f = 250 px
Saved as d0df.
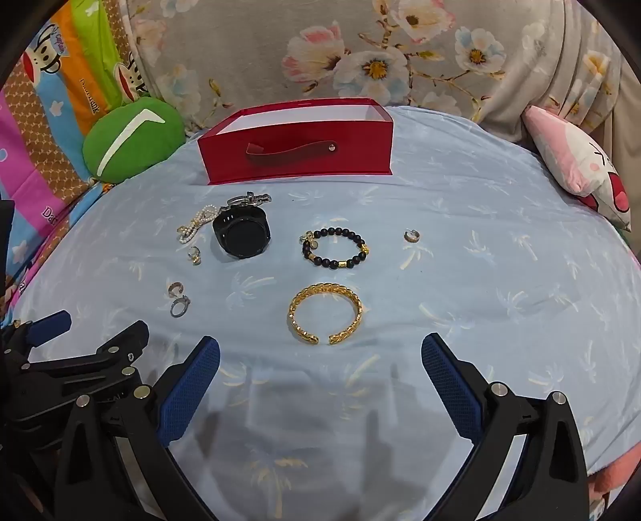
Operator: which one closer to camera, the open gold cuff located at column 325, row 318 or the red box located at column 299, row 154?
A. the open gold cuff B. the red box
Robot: A.
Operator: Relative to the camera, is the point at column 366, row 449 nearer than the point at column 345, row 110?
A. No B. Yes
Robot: B.
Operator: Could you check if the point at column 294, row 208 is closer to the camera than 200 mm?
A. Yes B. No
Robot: B.
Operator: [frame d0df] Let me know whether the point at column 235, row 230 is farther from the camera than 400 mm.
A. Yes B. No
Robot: B.
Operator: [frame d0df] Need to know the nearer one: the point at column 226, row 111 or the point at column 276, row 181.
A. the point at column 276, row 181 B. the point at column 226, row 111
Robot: A.
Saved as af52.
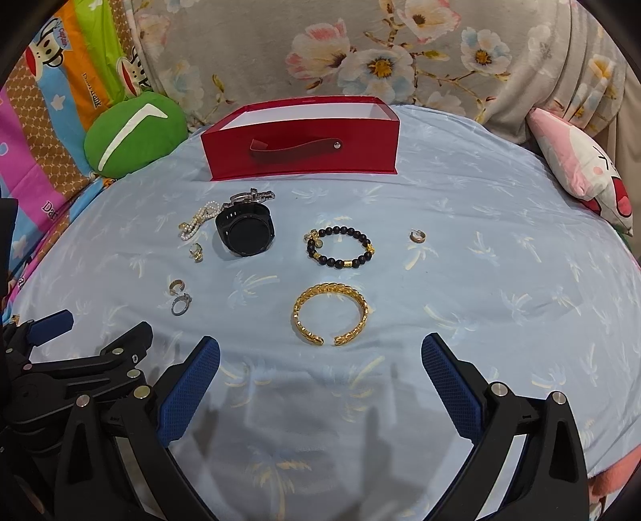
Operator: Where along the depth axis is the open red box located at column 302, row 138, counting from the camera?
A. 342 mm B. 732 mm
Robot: A.
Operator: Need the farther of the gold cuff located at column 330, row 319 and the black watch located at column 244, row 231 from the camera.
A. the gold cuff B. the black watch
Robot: B.
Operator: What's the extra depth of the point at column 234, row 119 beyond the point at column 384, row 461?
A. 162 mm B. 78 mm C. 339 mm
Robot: C.
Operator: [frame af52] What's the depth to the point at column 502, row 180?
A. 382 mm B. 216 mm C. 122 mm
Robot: A.
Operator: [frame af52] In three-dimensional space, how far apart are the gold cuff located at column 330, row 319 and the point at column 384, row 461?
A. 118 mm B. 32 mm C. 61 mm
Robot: A.
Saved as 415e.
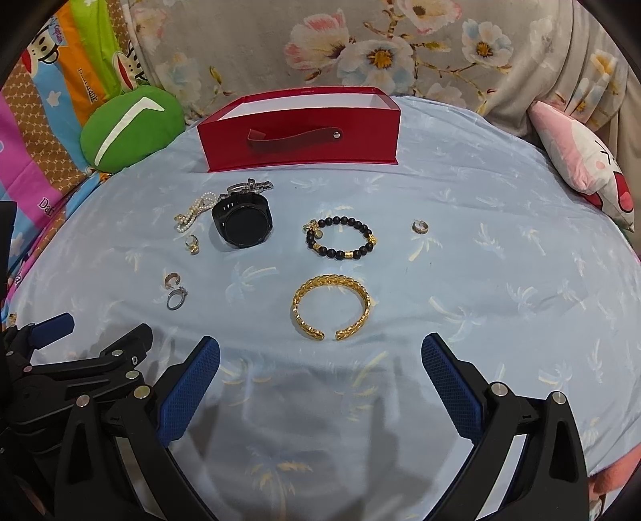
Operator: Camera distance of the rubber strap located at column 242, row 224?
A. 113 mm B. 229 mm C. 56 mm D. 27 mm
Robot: B.
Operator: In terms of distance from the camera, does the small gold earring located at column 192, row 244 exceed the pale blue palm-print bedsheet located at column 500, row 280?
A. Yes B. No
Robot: A.
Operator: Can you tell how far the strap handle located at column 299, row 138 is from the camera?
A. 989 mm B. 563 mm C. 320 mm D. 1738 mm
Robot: C.
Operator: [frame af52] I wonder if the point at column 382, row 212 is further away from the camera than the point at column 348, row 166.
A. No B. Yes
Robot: A.
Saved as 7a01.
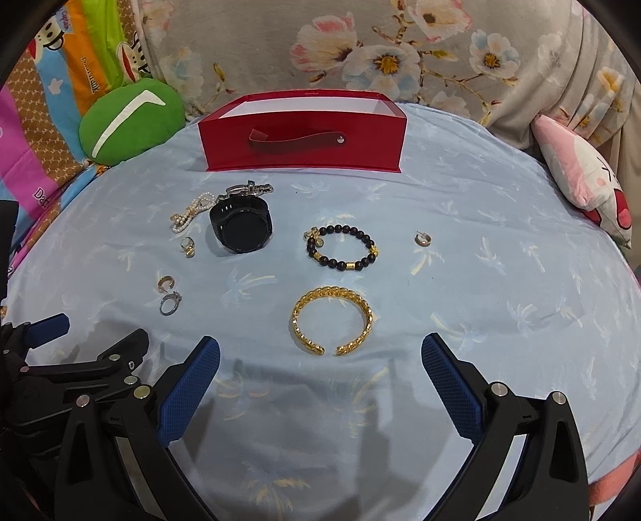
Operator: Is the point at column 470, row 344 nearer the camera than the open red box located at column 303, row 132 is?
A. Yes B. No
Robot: A.
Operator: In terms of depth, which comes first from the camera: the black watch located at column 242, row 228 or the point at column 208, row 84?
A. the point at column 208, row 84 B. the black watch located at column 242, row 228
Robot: B.
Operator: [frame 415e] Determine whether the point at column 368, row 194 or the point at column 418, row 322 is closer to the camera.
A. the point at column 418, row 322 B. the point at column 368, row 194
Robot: A.
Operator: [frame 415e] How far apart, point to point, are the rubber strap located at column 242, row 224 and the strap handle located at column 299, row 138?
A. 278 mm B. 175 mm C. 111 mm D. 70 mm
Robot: B.
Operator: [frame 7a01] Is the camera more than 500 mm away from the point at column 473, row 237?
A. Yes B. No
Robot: B.
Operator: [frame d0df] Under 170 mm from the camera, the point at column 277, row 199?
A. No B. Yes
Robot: A.
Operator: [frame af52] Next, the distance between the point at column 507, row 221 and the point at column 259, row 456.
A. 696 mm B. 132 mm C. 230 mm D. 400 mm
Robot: D.
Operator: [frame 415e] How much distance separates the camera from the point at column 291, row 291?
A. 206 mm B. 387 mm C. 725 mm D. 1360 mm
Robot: A.
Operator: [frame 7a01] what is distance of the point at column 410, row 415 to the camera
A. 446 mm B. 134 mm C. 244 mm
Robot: B.
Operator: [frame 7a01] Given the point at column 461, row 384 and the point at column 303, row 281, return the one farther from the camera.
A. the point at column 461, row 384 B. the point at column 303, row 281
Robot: B.
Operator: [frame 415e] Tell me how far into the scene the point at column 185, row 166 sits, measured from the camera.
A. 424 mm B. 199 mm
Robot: A.
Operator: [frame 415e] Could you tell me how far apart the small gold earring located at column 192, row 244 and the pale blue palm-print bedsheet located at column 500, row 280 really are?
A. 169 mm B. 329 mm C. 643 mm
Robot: B.
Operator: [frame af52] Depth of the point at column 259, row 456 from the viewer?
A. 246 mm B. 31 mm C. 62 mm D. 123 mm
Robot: D.
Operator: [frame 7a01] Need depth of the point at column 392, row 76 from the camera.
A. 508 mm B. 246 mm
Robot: A.
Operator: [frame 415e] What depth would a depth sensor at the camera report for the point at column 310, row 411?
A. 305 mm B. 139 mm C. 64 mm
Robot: B.
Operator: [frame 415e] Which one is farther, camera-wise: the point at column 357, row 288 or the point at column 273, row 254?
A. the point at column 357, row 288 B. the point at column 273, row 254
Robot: B.
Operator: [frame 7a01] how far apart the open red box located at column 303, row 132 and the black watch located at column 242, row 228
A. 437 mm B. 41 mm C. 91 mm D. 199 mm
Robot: D.
